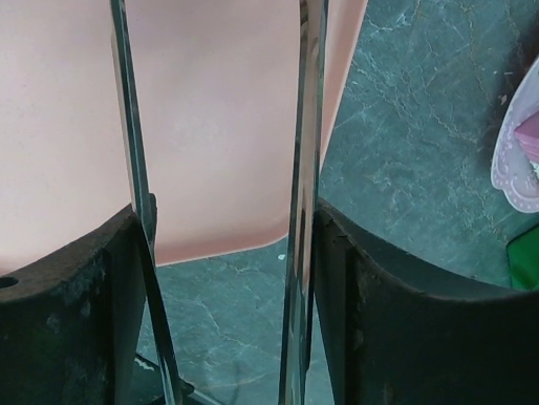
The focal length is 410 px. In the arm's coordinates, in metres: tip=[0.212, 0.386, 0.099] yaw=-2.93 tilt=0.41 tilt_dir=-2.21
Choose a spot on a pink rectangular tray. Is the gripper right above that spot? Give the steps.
Pink rectangular tray: at (13, 169)
Where the gripper would land: (179, 99)
Offset right in the picture ≈ -0.088 m
Offset up in the picture ≈ -0.025 m
Picture right, in the arm's axes = (cos(yaw), sin(yaw)) = (cos(-2.93), sin(-2.93)) = (-0.978, -0.210)
Picture up, in the arm's axes = (-sin(yaw), cos(yaw)) = (0.210, -0.978)
Move = offset right × picture right + offset up × picture up = -0.088 × (-0.978, -0.210) + (-0.025) × (0.210, -0.978) = (0.081, 0.043) m
New position = tip + move = (0.212, 0.386) + (0.081, 0.043) = (0.293, 0.429) m
Length of the move = √(0.081² + 0.043²) = 0.092 m
Lined up (within 0.02 m)? 0.092 ≥ 0.02, so no
